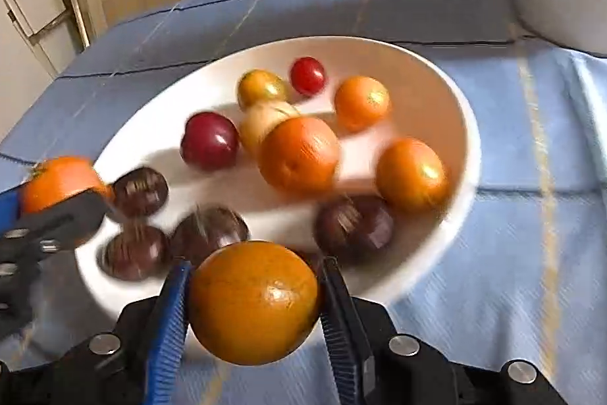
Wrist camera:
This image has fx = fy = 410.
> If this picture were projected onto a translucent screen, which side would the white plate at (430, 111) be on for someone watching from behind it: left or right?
left
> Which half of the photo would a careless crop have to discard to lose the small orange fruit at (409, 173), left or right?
right
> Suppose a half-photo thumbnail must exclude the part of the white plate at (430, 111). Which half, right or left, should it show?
left
